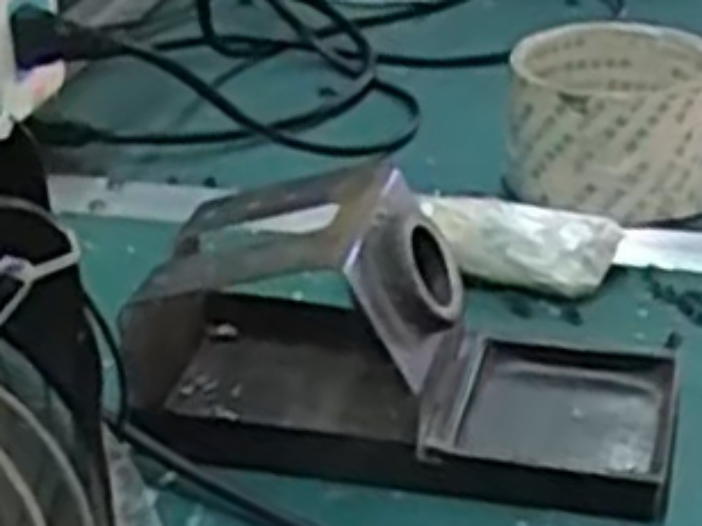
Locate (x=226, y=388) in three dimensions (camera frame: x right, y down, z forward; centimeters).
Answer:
(-4.0, 4.1, 47.3)

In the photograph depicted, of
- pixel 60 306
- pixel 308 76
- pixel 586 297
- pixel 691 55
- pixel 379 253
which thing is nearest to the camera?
pixel 60 306

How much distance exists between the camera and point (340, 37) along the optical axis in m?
0.75

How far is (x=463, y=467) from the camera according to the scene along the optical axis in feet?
1.36

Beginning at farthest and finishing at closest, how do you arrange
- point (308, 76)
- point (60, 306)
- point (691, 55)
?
point (308, 76) > point (691, 55) > point (60, 306)

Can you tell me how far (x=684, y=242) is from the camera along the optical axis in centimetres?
54.6

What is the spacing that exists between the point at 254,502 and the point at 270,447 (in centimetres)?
2.1

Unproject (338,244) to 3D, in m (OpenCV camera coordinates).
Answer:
(-0.003, -0.005, 0.407)

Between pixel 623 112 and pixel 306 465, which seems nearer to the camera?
pixel 306 465

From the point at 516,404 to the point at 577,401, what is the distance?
0.064 feet

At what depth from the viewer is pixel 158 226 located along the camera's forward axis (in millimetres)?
579

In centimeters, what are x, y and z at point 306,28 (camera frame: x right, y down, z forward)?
(-2.3, -12.2, 75.0)

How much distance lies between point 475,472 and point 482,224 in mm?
133

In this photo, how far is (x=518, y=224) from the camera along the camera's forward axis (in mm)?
520

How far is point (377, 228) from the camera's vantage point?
417 millimetres

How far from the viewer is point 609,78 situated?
0.62 metres

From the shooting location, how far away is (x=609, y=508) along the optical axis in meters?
0.41

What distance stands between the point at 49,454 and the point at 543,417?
201mm

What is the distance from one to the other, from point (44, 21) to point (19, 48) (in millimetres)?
15

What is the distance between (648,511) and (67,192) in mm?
302

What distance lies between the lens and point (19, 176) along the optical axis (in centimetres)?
30.9

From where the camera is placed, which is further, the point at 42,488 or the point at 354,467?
the point at 354,467

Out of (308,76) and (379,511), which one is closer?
(379,511)
